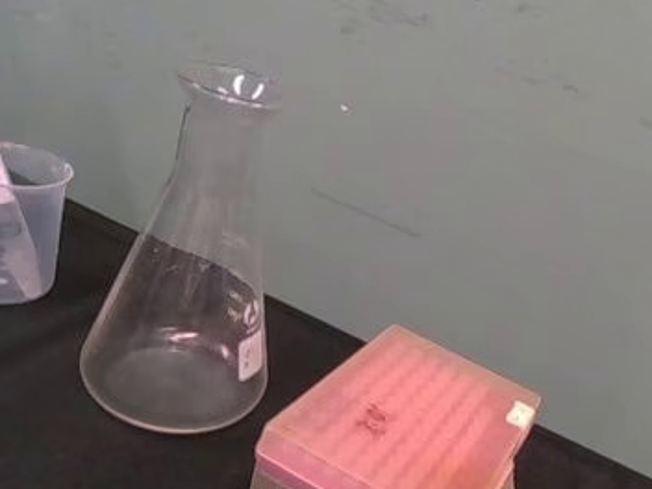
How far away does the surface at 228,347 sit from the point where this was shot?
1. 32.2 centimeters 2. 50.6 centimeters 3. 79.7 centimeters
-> 1.
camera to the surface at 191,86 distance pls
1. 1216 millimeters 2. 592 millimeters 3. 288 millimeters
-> 3.
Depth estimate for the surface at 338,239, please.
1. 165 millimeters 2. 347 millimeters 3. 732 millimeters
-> 3.
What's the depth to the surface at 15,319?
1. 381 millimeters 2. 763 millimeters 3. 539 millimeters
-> 1.
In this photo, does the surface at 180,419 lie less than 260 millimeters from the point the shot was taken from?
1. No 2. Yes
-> 1.
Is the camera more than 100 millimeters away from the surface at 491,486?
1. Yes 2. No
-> 1.
